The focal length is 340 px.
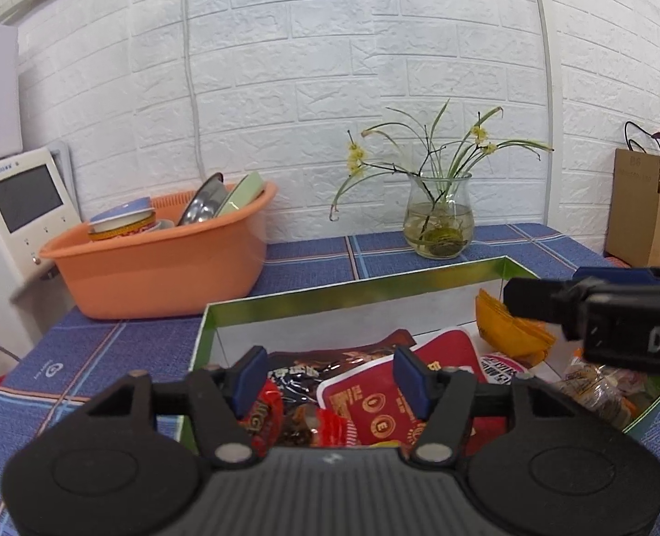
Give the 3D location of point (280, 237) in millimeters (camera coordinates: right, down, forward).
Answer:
(-90, -55, 611)

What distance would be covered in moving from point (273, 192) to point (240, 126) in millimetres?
191

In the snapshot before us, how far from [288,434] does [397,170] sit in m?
0.392

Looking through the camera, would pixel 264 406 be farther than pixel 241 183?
No

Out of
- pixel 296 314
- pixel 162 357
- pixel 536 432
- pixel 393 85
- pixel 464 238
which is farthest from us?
pixel 393 85

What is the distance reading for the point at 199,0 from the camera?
425 mm

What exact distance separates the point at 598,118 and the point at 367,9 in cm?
53.5

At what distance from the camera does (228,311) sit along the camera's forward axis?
0.269m

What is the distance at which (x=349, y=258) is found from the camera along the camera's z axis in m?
0.518

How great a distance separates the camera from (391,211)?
59.9 centimetres

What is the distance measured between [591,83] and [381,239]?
59.1 centimetres

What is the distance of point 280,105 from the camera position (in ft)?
1.701

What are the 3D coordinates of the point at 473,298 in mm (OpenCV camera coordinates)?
(139, 30, 310)

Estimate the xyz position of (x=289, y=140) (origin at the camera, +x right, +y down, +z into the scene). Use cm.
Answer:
(-6.9, -21.4, 54.3)

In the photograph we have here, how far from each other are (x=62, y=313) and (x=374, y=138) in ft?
2.237

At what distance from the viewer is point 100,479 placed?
0.140 ft

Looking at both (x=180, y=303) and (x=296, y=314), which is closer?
(x=296, y=314)

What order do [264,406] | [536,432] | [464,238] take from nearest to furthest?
[536,432]
[264,406]
[464,238]

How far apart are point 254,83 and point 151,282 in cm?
36.4

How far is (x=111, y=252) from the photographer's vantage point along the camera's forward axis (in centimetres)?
32.0

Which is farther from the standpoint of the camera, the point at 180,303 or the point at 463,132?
the point at 463,132

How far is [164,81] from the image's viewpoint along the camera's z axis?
484 mm

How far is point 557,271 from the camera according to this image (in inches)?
16.07
